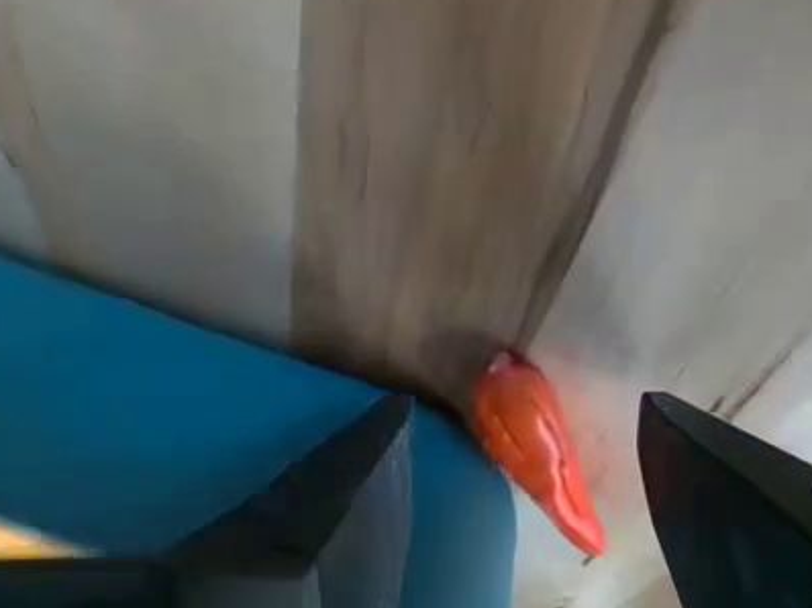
Prompt: gripper to the small orange-red pepper move?? left right up down fwd back
No need to be exact.
Response: Approximately 0 centimeters left, 1 centimeter down and 1 centimeter forward.

